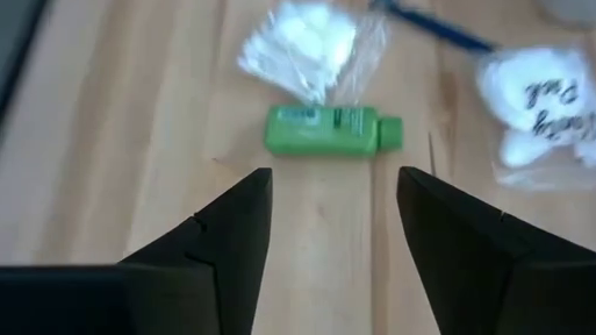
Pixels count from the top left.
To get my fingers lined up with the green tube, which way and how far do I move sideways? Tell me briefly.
Maybe 10 mm to the left.
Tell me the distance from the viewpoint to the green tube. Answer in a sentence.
The camera is 269 mm from the green tube.
